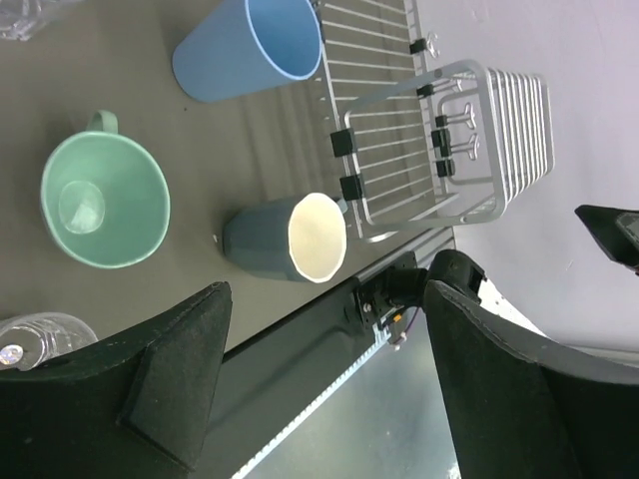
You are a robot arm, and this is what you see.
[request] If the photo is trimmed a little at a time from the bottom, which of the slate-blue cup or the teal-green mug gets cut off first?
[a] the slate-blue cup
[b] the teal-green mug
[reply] b
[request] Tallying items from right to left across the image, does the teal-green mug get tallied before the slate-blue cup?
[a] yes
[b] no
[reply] b
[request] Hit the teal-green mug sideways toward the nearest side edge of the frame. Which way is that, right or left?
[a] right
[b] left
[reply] b
